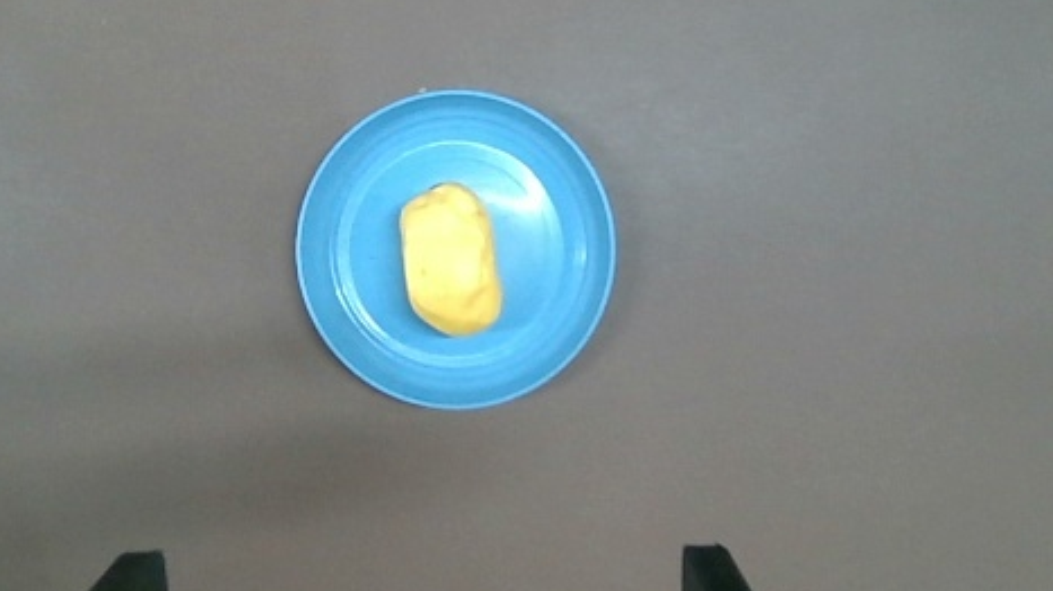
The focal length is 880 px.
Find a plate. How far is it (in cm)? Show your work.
Location: (485, 140)
Endpoints: (344, 138), (569, 363)
Apparent size = sqrt((569 - 344)^2 + (363 - 138)^2) = 318 px
Actual size: about 19.6 cm
Distance from the camera = focal length * actual size / apparent size = 880 * 19.6 / 318 = 54.2 cm
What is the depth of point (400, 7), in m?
0.554
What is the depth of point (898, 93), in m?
0.557
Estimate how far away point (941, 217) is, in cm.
56.0
